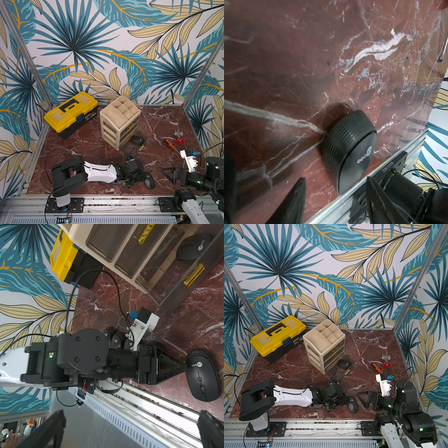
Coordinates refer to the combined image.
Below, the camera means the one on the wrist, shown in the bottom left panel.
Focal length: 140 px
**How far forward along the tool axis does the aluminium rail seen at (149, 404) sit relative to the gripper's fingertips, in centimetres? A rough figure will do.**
20 centimetres

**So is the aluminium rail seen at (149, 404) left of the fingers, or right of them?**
Right

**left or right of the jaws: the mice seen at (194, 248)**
Right

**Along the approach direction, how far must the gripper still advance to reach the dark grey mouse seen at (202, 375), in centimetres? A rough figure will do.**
15 centimetres

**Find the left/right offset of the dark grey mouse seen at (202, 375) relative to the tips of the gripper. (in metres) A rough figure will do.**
Right 0.14 metres

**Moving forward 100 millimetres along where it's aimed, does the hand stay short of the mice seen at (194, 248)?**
Yes

